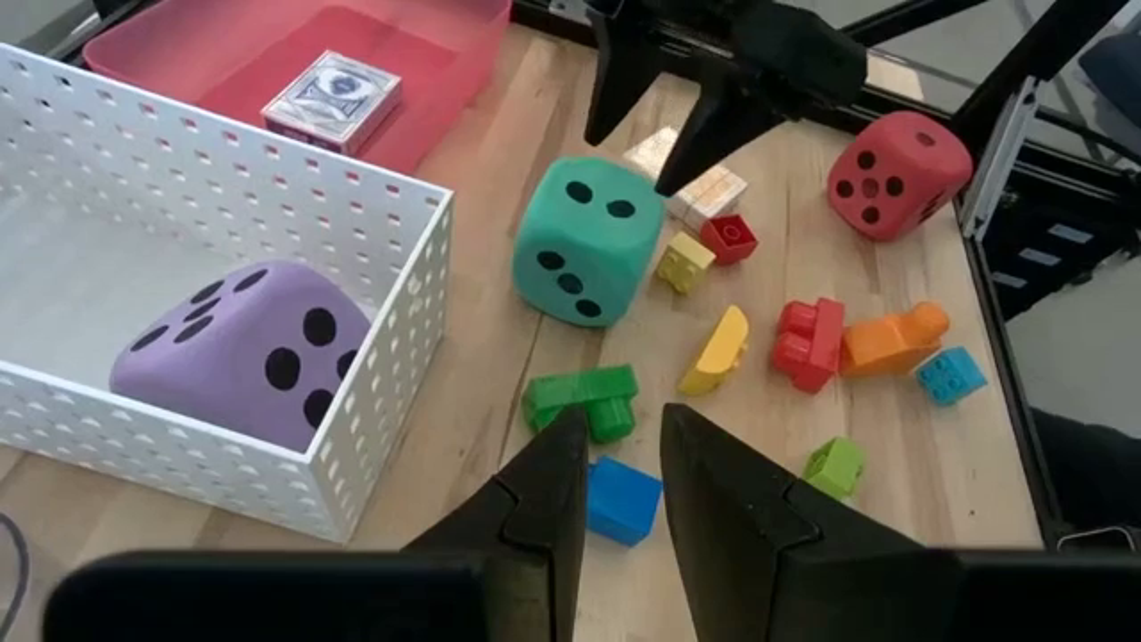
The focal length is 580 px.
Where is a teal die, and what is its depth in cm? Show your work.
Position in the image: (596, 211)
Edge pixels: (555, 317), (616, 165)
Size in pixels = sqrt((616 - 555)^2 + (317 - 165)^2) = 164 px
Actual size ≈ 10.7 cm
Depth = focal length * actual size / size in pixels = 580 * 10.7 / 164 = 37.8 cm
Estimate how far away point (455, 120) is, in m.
0.485
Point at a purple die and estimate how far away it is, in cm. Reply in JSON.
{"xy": [239, 362], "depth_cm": 22.2}
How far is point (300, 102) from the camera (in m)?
0.427
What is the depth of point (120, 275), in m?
0.337
